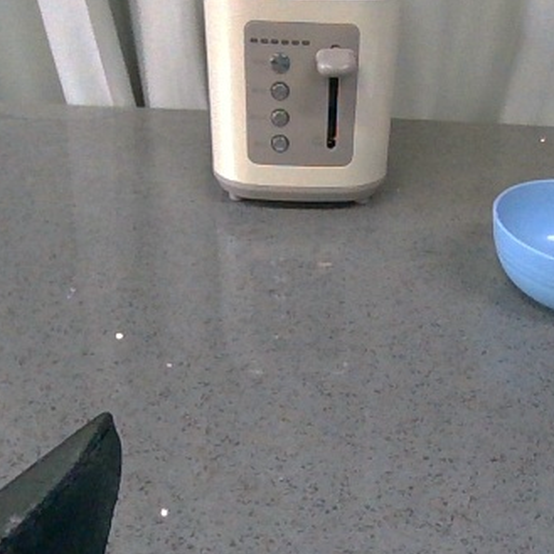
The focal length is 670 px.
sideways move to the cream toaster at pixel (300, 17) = 0.030 meters to the left
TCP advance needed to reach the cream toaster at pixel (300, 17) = 0.443 meters
